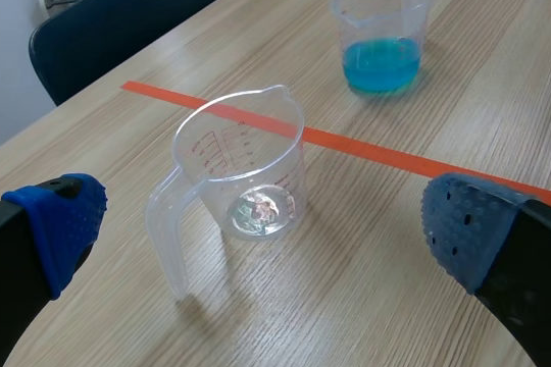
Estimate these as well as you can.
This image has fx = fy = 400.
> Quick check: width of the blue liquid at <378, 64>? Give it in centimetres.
7.2 centimetres
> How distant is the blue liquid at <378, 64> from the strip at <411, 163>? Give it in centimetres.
11.2 centimetres
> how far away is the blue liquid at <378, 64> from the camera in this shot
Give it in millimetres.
384 millimetres
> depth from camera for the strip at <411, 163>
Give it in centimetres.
32.9 centimetres
